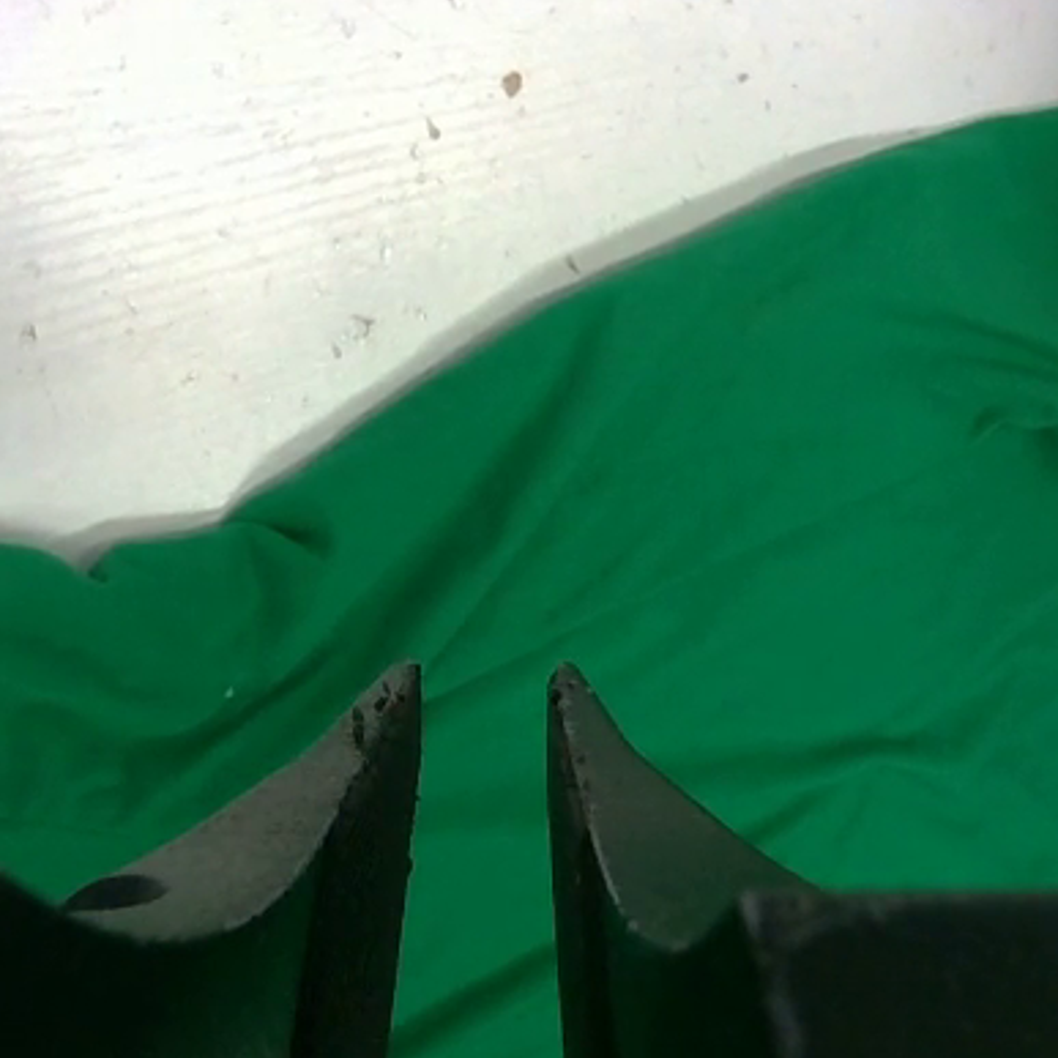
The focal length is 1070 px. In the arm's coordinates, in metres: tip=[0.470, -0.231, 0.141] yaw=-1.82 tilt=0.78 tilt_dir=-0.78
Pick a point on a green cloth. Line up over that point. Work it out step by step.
Green cloth: at (851, 482)
Where the gripper would land: (272, 574)
Offset right in the picture ≈ 0.184 m
Offset up in the picture ≈ 0.011 m
Picture right, in the arm's axes = (cos(yaw), sin(yaw)) = (cos(-1.82), sin(-1.82)) = (-0.247, -0.969)
Picture up, in the arm's axes = (-sin(yaw), cos(yaw)) = (0.969, -0.247)
Move = offset right × picture right + offset up × picture up = 0.184 × (-0.247, -0.969) + 0.011 × (0.969, -0.247) = (-0.035, -0.181) m
New position = tip + move = (0.470, -0.231) + (-0.035, -0.181) = (0.435, -0.412) m
Length of the move = √((-0.035)² + (-0.181)²) = 0.184 m
Already lined up (within 0.02 m)? 0.184 ≥ 0.02, so no
